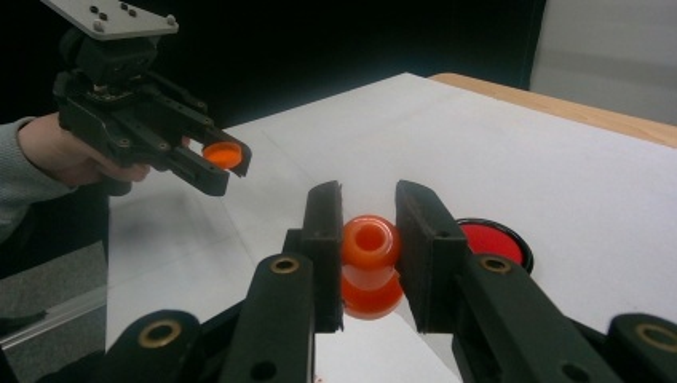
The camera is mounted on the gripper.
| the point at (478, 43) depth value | 1.22 meters |
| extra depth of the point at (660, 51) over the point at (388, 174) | 0.86 meters |
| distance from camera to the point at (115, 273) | 0.28 meters |
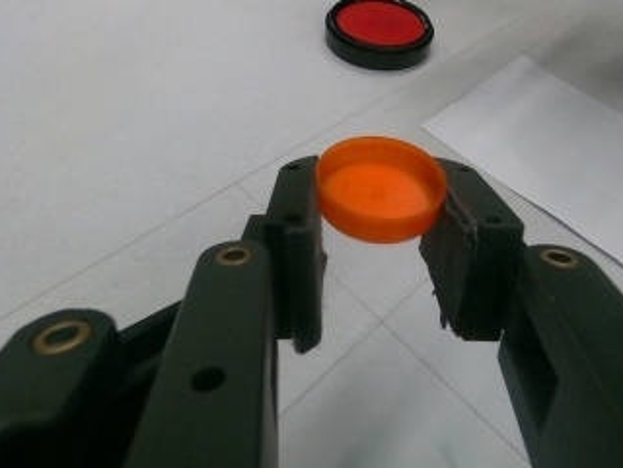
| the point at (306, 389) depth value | 0.15 meters |
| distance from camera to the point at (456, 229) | 0.09 meters |
